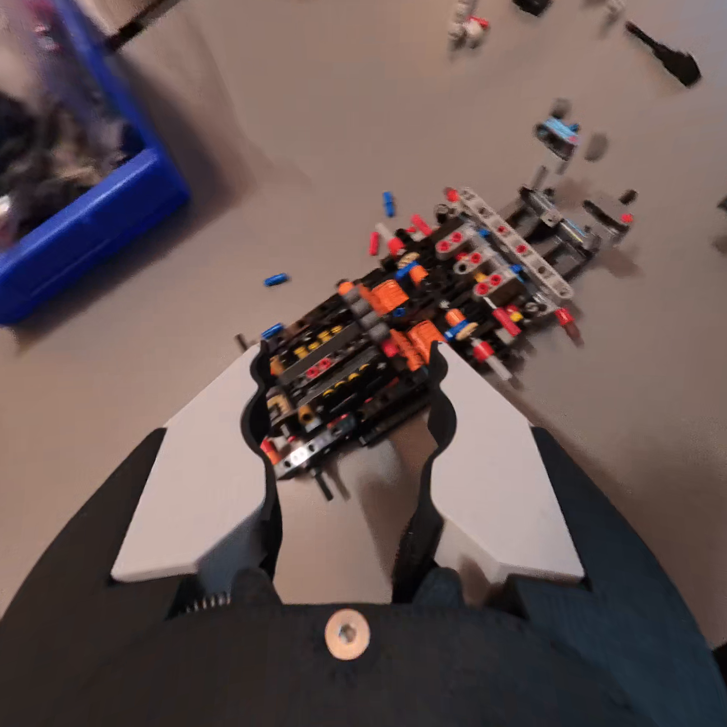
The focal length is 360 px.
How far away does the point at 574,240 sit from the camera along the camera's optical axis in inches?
8.18

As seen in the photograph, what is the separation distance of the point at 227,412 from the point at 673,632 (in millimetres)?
94

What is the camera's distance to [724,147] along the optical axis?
0.732 ft

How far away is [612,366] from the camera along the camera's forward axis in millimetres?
204

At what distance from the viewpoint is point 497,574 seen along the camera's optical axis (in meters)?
0.060

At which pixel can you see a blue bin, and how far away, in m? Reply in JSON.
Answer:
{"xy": [72, 235], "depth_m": 0.234}

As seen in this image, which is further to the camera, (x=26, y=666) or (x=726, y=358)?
(x=726, y=358)

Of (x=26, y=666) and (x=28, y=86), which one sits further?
(x=28, y=86)

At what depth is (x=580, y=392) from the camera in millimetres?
204

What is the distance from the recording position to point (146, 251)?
0.913 ft

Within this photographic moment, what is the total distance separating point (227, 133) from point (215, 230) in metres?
0.083

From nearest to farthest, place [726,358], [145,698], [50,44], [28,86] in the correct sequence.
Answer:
[145,698] < [726,358] < [50,44] < [28,86]

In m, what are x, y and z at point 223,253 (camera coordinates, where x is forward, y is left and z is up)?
(0.266, 0.103, 0.079)

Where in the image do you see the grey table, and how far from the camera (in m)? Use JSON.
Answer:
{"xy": [339, 136], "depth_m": 0.272}

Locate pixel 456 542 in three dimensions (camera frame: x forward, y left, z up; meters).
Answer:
(0.065, -0.017, -0.033)

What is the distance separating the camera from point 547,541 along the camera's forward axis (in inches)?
2.54

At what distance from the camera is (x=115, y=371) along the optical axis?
25.8 centimetres

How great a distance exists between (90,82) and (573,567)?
0.356 meters

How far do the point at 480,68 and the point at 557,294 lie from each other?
7.26 inches
